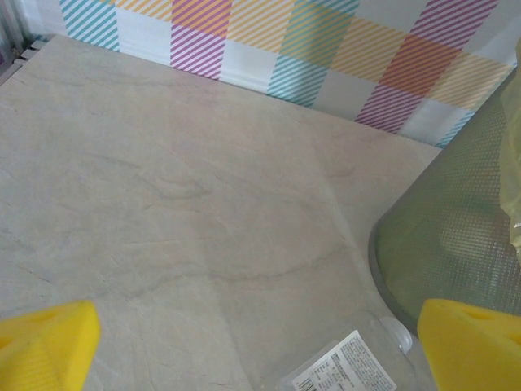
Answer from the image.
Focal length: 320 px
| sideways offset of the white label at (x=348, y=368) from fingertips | 0.08 m right |
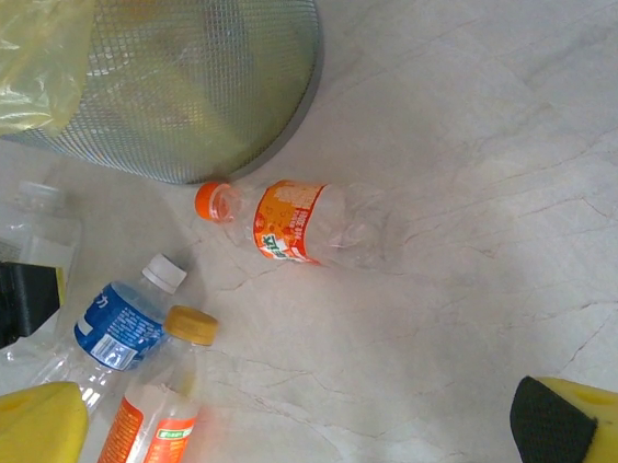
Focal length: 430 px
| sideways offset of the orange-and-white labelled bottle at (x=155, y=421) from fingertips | 0.10 m left |
